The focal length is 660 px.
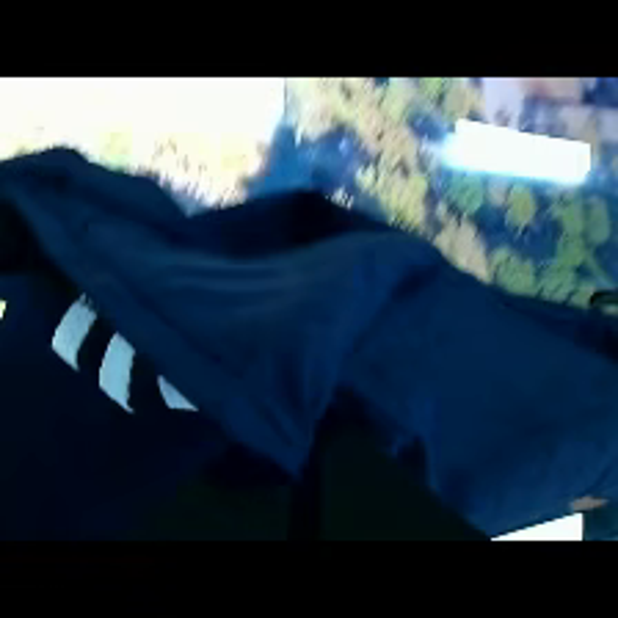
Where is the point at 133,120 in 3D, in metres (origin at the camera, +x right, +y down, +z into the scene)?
(-0.084, -0.108, 0.359)

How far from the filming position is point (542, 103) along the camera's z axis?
530mm

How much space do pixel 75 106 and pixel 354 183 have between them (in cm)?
18.1

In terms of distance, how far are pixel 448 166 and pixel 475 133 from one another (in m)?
0.039

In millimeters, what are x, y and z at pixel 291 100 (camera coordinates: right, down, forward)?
(2, -135, 409)

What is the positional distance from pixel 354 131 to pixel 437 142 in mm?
74

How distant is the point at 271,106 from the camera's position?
0.402 m

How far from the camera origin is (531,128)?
525 millimetres

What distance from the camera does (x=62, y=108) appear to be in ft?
1.117

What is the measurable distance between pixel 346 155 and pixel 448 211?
0.318ft

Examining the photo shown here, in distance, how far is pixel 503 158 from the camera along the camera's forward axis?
510mm

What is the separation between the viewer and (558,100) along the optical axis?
0.541 metres

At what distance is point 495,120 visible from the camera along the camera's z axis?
503 mm

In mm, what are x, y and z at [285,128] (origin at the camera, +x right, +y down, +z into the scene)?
(-2, -118, 407)

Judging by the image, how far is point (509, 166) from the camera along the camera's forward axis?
0.514 m

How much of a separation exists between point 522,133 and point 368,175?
0.160m

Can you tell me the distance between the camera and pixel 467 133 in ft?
1.604

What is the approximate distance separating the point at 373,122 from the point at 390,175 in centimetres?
3.7
